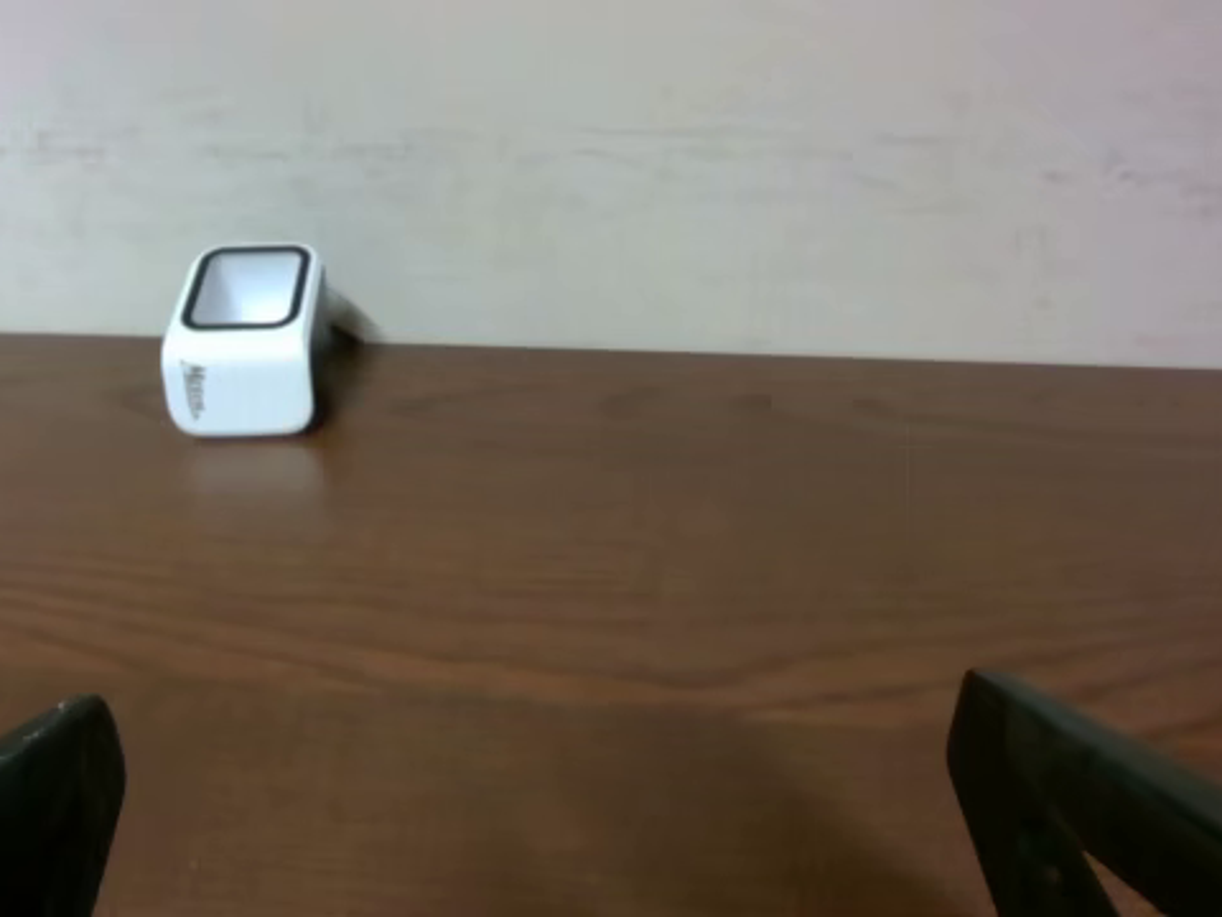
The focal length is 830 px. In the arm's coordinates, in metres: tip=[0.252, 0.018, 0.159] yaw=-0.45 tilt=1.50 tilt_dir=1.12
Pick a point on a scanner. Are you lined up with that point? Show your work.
Scanner: pixel (245, 342)
Where the gripper would land if lowered straight down: below the picture
Offset right in the picture ≈ -0.162 m
Offset up in the picture ≈ 0.374 m
Picture right, in the arm's axes = (cos(yaw), sin(yaw)) = (cos(-0.45), sin(-0.45)) = (0.900, -0.435)
Picture up, in the arm's axes = (-sin(yaw), cos(yaw)) = (0.435, 0.900)
Move = offset right · picture right + offset up · picture up = -0.162 · (0.900, -0.435) + 0.374 · (0.435, 0.900) = (0.017, 0.407) m
New position = tip + move = (0.252, 0.018) + (0.017, 0.407) = (0.269, 0.425) m
Length of the move = √(0.017² + 0.407²) = 0.407 m
Lined up (within 0.02 m)? 0.407 ≥ 0.02, so no
